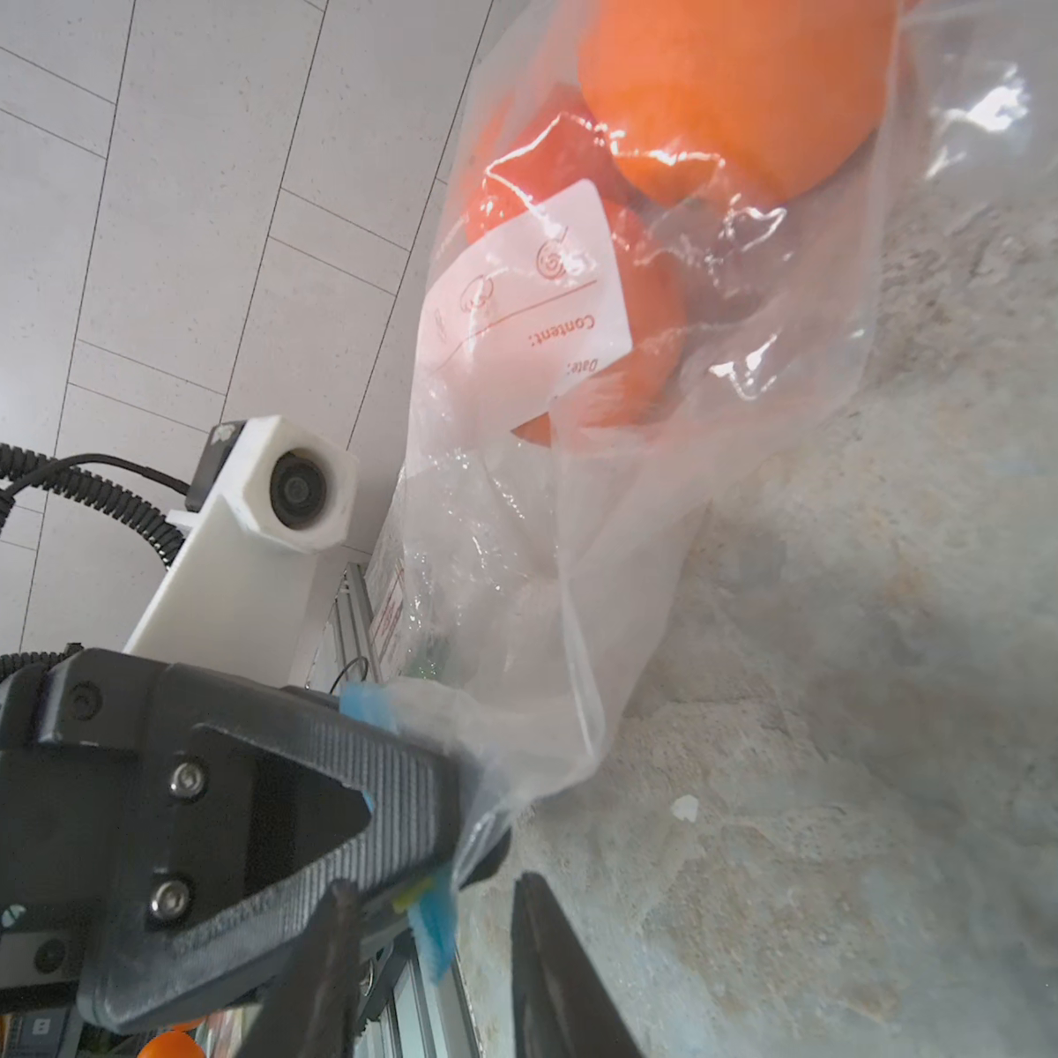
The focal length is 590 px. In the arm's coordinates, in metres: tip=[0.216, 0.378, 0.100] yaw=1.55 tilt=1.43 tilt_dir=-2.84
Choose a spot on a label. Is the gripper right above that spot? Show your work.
Label: pixel (521, 321)
Going straight down, the gripper lands at: (830, 949)
Offset right in the picture ≈ 0.025 m (as if seen from straight overhead; perspective puts the point's pixel left of the landing spot)
Offset up in the picture ≈ 0.145 m
Picture right, in the arm's axes = (cos(yaw), sin(yaw)) = (cos(1.55), sin(1.55)) = (0.021, 1.000)
Picture up, in the arm's axes = (-sin(yaw), cos(yaw)) = (-1.000, 0.021)
Move = offset right * picture right + offset up * picture up = 0.025 * (0.021, 1.000) + 0.145 * (-1.000, 0.021) = (-0.144, 0.028) m
New position = tip + move = (0.216, 0.378) + (-0.144, 0.028) = (0.072, 0.406) m
Length of the move = sqrt((-0.144)^2 + 0.028^2) = 0.147 m
Lined up (within 0.02 m)? 0.147 >= 0.02, so no
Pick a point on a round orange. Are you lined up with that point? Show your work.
Round orange: pixel (738, 93)
Going straight down, the gripper lands at: (830, 949)
Offset right in the picture ≈ 0.094 m (as if seen from straight overhead; perspective puts the point's pixel left of the landing spot)
Offset up in the picture ≈ 0.155 m
Picture right, in the arm's axes = (cos(yaw), sin(yaw)) = (cos(1.55), sin(1.55)) = (0.021, 1.000)
Picture up, in the arm's axes = (-sin(yaw), cos(yaw)) = (-1.000, 0.021)
Move = offset right * picture right + offset up * picture up = 0.094 * (0.021, 1.000) + 0.155 * (-1.000, 0.021) = (-0.153, 0.097) m
New position = tip + move = (0.216, 0.378) + (-0.153, 0.097) = (0.063, 0.475) m
Length of the move = sqrt((-0.153)^2 + 0.097^2) = 0.181 m
Lined up (within 0.02 m)? 0.181 >= 0.02, so no
